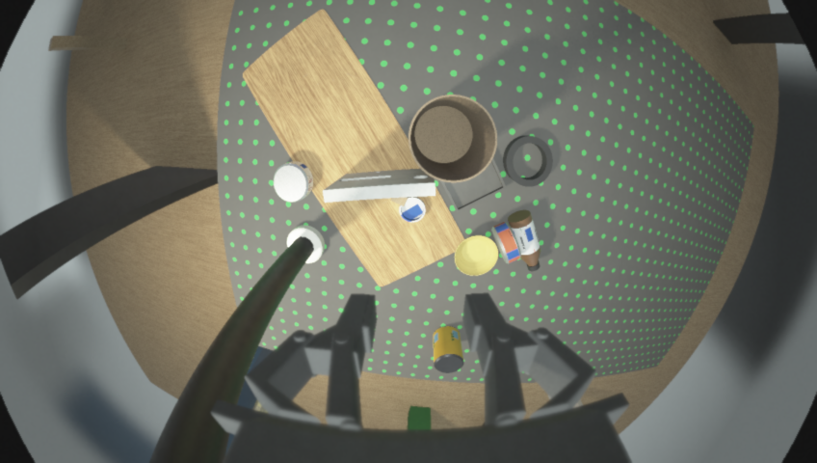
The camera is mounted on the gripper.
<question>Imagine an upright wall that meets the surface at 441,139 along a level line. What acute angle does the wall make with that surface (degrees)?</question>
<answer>90 degrees</answer>
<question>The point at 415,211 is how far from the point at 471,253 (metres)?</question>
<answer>0.157 metres</answer>
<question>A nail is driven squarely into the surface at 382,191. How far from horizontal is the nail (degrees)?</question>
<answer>89 degrees</answer>
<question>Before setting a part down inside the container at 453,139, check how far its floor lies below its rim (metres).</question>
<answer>0.163 metres</answer>
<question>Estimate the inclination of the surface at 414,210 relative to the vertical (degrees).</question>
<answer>90 degrees</answer>
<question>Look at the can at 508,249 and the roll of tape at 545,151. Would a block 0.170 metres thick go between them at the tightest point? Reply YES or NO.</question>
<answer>NO</answer>
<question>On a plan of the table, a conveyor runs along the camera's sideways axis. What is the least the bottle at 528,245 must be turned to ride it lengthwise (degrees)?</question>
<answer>64 degrees</answer>
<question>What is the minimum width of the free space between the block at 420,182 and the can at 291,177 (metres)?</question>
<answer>0.073 metres</answer>
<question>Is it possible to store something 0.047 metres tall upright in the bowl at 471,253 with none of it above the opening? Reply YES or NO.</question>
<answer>NO</answer>
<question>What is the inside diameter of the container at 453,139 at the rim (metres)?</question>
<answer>0.119 metres</answer>
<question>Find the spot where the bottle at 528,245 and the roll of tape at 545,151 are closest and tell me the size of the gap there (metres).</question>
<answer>0.052 metres</answer>
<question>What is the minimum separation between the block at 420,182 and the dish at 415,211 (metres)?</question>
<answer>0.036 metres</answer>
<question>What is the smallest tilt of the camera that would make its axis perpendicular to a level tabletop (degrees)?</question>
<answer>23 degrees</answer>
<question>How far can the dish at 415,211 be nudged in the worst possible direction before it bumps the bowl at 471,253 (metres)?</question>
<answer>0.096 metres</answer>
